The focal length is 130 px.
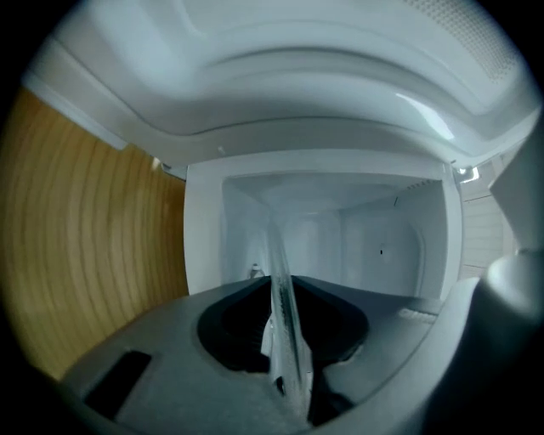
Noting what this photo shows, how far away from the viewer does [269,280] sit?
0.10 meters

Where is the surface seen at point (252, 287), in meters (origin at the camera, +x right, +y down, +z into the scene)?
(-0.014, 0.047, 0.078)

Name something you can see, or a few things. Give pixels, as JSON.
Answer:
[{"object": "turntable plate", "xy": [282, 311]}]

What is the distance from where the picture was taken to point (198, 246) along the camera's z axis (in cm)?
7.1

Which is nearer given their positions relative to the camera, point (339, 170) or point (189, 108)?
point (189, 108)

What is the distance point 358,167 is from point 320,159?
0.03 metres

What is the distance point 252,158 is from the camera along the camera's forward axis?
7.3 cm

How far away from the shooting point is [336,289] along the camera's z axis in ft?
0.22

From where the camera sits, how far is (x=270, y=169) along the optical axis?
7.3 centimetres

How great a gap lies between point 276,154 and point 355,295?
94 millimetres

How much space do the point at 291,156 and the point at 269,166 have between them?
1.5 cm

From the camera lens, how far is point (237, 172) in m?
0.07

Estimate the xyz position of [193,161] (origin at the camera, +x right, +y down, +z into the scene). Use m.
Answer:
(-0.044, -0.031, 0.061)

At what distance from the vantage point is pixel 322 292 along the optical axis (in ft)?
0.22

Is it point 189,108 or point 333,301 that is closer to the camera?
point 189,108

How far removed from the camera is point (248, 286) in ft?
0.26
